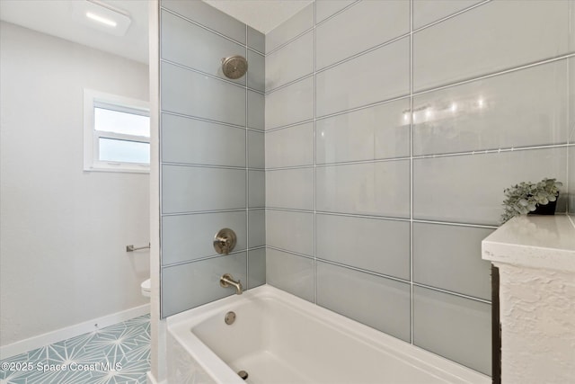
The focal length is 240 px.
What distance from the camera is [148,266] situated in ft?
8.05

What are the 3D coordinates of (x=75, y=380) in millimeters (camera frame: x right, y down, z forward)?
(-1394, 1238, 1606)

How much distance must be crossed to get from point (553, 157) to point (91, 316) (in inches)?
123

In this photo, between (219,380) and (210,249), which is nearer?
(219,380)

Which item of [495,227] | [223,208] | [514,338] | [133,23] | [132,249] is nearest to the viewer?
[514,338]

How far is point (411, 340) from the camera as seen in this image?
3.51 ft

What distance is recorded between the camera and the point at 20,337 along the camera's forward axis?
184 cm

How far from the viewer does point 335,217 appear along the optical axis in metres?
1.35

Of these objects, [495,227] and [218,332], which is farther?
[218,332]

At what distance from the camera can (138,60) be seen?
2.38m

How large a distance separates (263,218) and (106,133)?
67.8 inches

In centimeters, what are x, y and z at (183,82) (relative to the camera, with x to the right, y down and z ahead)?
(-58, -62, 137)

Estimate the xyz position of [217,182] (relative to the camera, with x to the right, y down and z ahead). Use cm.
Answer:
(-43, -6, 151)

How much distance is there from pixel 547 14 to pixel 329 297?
1.43 meters

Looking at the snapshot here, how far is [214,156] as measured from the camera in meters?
1.50

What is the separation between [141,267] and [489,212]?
8.97ft

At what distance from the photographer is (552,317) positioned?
0.31m

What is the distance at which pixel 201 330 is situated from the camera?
1.33 meters

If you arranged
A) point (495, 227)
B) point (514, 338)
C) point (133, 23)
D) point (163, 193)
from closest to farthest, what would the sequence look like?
1. point (514, 338)
2. point (495, 227)
3. point (163, 193)
4. point (133, 23)

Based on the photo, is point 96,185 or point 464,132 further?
point 96,185

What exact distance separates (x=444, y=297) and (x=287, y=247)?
0.90 m

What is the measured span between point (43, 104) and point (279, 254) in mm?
2181

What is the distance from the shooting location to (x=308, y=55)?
58.1 inches
